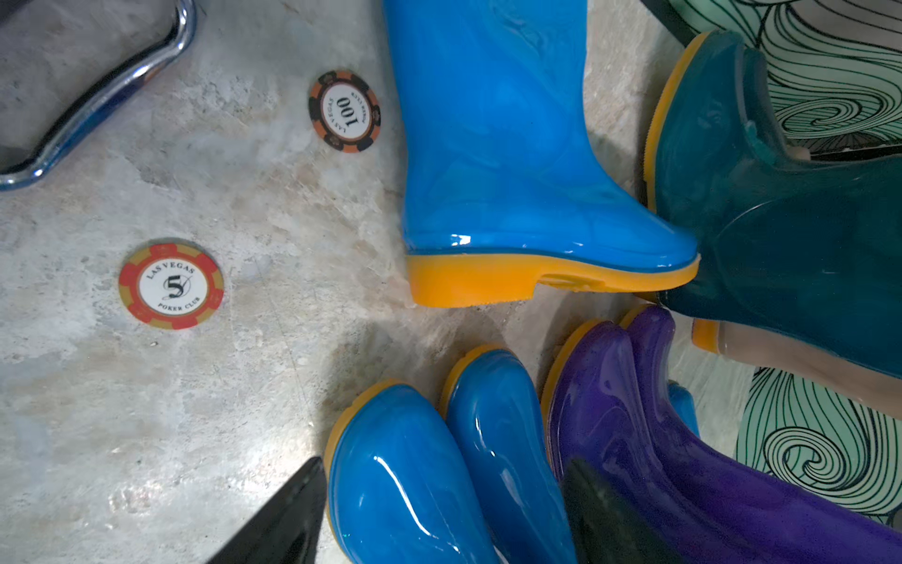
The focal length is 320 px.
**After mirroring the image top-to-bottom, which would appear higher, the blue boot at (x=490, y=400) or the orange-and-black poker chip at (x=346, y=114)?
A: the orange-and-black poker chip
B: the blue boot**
B

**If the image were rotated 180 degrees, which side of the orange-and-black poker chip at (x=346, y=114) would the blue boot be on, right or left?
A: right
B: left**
B

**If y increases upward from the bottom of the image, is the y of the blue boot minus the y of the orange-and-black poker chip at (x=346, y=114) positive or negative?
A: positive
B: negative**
B

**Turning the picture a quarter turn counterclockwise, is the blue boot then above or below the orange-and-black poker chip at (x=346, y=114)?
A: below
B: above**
B

